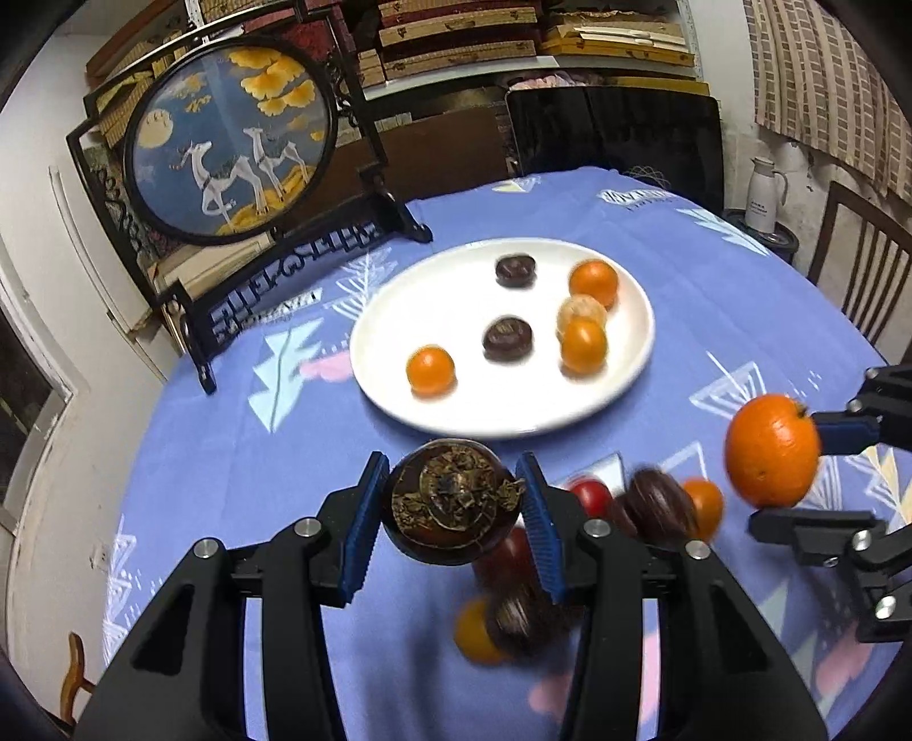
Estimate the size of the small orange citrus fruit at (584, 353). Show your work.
Real span ≈ 4.0 cm
Opposite edges: (584, 318), (584, 375)
Span in the image = 375 - 318 = 57 px
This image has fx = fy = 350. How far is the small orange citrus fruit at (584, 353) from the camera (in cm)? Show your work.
Distance = focal length * real span / span in the image = 350 * 4.0 / 57 = 24.6 cm
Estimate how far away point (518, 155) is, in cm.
100.3
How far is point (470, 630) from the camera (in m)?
0.130
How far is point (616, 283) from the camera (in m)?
0.271
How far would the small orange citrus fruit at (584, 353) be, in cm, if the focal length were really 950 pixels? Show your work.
Distance = focal length * real span / span in the image = 950 * 4.0 / 57 = 66.7 cm
